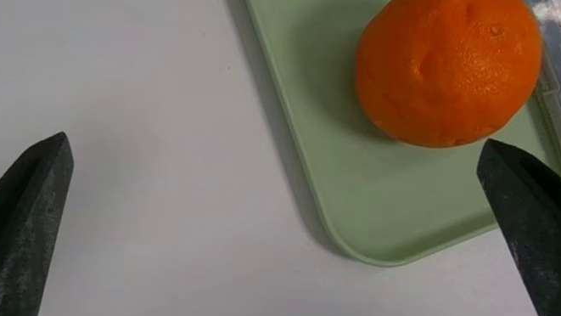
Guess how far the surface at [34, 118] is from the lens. Close to 0.25 meters.
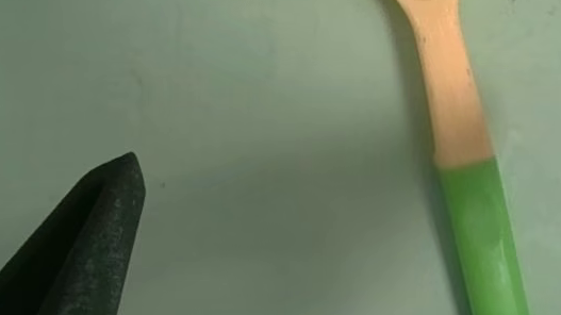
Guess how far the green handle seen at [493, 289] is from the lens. Close to 0.17 meters.
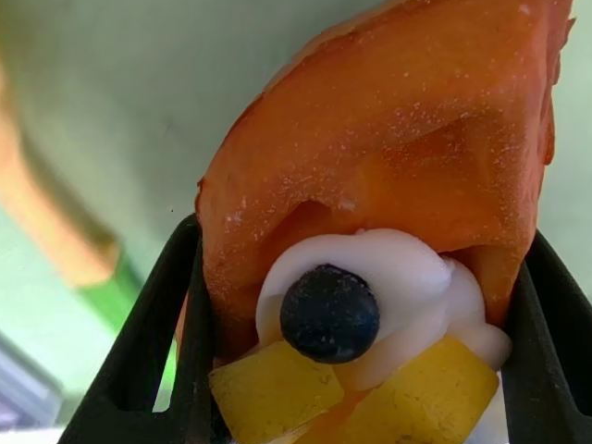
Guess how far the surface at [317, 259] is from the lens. Close to 0.09 meters.
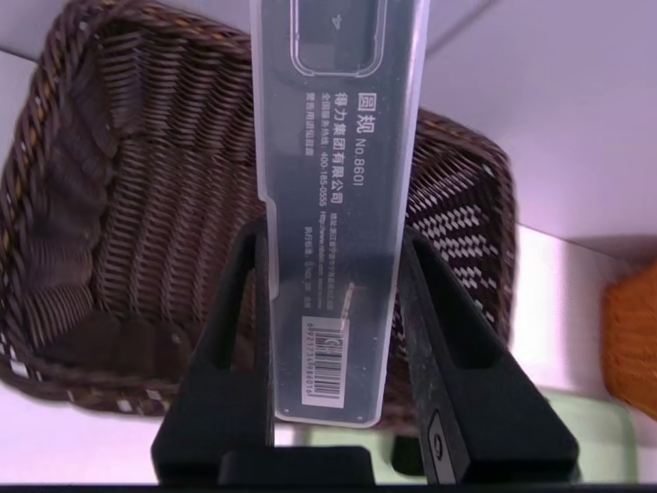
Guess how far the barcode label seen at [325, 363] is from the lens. Close to 0.16 meters.
